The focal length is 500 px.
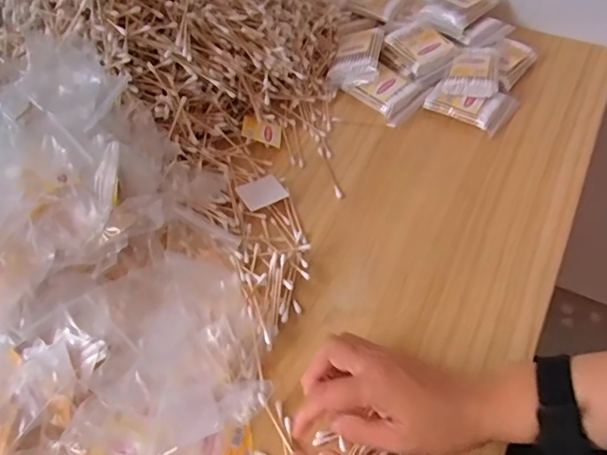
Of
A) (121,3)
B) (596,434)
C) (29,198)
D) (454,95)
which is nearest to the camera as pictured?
(596,434)

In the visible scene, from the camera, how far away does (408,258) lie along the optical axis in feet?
1.524

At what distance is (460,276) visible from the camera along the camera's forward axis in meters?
0.455

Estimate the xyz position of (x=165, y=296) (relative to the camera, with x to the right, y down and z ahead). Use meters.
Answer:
(-0.120, 0.059, 0.432)

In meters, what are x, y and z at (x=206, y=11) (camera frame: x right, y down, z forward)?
(-0.099, -0.223, 0.513)

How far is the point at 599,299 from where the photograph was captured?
97.4cm

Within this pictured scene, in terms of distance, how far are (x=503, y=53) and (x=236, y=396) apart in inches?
19.18

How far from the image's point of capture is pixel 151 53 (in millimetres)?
507

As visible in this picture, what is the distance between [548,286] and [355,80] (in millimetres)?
303

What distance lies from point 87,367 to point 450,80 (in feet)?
1.502

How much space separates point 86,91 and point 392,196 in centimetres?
30.2

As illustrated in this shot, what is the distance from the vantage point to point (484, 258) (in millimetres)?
467

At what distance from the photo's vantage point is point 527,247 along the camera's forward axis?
18.51 inches

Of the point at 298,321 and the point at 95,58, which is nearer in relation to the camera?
the point at 298,321

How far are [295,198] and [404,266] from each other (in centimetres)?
13.0

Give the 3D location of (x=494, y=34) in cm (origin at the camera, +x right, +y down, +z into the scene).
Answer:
(23.0, -23.3, 60.3)

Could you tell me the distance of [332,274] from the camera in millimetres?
458

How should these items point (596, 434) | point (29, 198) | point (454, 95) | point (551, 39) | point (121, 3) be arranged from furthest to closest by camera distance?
point (551, 39)
point (454, 95)
point (121, 3)
point (29, 198)
point (596, 434)

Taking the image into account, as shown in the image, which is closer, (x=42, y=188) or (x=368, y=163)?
(x=42, y=188)

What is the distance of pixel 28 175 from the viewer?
16.27 inches

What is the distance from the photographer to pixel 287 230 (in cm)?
48.5

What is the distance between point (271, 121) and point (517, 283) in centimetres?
30.5

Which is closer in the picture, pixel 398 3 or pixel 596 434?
pixel 596 434
